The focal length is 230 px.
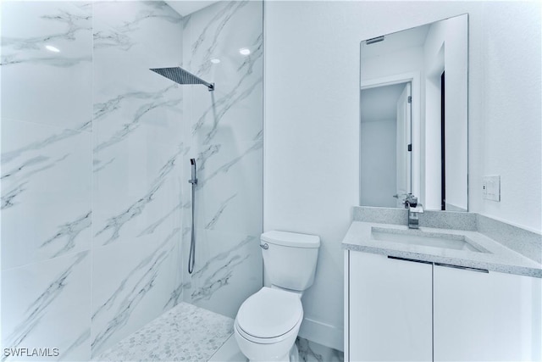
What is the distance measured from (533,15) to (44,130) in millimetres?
2238

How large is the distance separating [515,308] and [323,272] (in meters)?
0.97

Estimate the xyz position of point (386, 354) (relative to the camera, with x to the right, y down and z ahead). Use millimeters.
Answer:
(478, 718, 946)

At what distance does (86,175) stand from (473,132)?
2.26 m

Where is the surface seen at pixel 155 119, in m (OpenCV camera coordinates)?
(-0.93, -0.50, 1.84)

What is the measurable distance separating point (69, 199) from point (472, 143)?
2295mm

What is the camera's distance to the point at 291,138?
1.68m

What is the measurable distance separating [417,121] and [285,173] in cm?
90

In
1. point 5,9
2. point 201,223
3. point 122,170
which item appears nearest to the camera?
point 5,9

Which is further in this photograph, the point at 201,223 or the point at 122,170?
the point at 201,223

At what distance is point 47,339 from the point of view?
1.23 meters

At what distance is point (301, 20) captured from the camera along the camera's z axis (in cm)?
165

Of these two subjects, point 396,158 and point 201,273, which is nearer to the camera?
point 396,158

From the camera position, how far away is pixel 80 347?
1.38 m

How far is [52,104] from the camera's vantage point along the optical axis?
1.25m

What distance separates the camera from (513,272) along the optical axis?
76 centimetres

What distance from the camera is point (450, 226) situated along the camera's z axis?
1.28m

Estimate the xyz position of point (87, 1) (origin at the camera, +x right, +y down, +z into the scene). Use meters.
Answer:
(-1.12, -1.10, 1.40)

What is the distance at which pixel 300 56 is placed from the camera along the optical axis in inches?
65.0

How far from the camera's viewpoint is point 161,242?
190 centimetres

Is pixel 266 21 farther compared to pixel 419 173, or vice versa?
pixel 266 21

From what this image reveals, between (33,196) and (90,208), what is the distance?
0.91ft

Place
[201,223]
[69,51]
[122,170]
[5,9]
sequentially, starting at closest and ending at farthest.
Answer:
1. [5,9]
2. [69,51]
3. [122,170]
4. [201,223]
